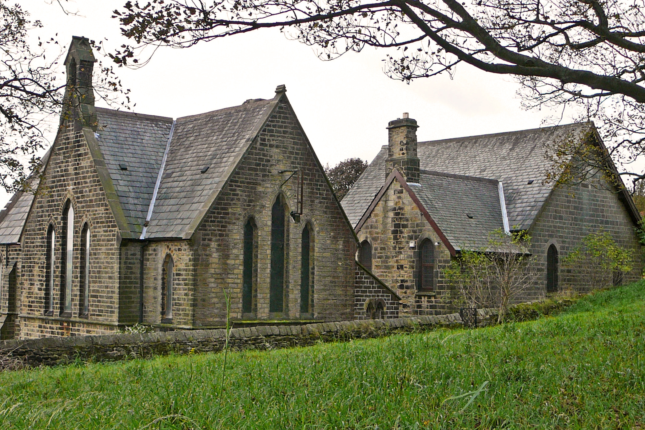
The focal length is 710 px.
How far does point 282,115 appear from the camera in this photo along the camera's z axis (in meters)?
23.7

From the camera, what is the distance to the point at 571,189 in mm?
30254

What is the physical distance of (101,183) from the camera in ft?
76.9

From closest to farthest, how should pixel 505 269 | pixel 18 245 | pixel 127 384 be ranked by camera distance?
pixel 127 384 < pixel 505 269 < pixel 18 245

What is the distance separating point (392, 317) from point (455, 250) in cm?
347

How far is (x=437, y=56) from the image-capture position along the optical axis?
10.6 metres

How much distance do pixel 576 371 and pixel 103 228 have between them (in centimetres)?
1827

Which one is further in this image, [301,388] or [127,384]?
[127,384]

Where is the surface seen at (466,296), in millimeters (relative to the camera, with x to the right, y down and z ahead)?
(5311, 3019, 26168)

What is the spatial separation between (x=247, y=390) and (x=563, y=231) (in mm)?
25161

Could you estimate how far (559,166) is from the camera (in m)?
14.1

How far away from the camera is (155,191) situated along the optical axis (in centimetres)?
2459

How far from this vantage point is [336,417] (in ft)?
19.9

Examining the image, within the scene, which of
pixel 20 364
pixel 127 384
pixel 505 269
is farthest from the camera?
pixel 505 269

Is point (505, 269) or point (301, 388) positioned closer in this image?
point (301, 388)

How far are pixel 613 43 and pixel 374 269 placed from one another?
1892 centimetres

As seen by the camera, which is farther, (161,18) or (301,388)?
(161,18)

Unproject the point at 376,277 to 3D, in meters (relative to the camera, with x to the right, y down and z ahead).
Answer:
(1.99, 2.31, 26.14)

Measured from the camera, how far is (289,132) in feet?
78.1

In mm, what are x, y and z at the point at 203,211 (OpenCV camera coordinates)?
(-3621, -98, 21504)

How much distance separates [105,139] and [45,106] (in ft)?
39.1

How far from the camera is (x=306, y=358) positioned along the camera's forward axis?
10362mm

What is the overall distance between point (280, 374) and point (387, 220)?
20492 mm
